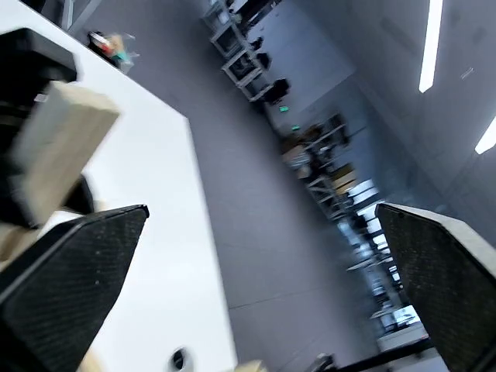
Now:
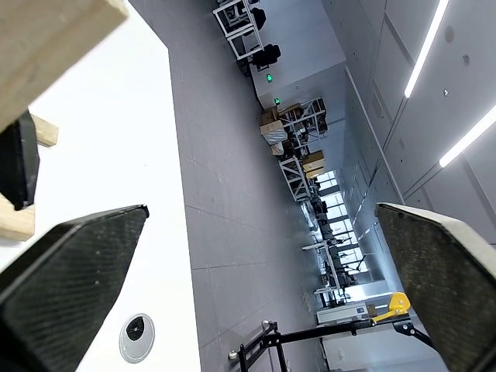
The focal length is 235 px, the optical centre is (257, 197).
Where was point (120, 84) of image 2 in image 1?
[149, 158]
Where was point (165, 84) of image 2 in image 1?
[184, 147]
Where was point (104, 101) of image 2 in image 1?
[139, 174]
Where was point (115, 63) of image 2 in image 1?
[144, 144]
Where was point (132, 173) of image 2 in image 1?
[167, 225]
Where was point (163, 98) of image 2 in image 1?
[184, 158]
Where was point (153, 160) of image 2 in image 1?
[182, 211]
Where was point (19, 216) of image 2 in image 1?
hidden
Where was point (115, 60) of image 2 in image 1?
[143, 141]
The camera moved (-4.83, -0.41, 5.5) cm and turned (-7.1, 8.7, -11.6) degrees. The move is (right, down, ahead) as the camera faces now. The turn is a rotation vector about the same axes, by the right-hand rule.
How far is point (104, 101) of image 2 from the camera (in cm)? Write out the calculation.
Match in image 1: (139, 174)
Lens distortion: small
With the camera's turn undone = (139, 174) rotated by (7.1, -8.7, 11.6) degrees = (98, 110)
Parallax in y = 110 - 101 = 9 px, too small to triangulate
Estimated depth ≈ 39.2 cm
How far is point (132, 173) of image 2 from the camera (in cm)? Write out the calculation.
Match in image 1: (167, 225)
Lens distortion: small
With the camera's turn undone = (167, 225) rotated by (7.1, -8.7, 11.6) degrees = (123, 173)
Parallax in x = 123 - 132 = -9 px, too small to triangulate
Estimated depth ≈ 40.5 cm
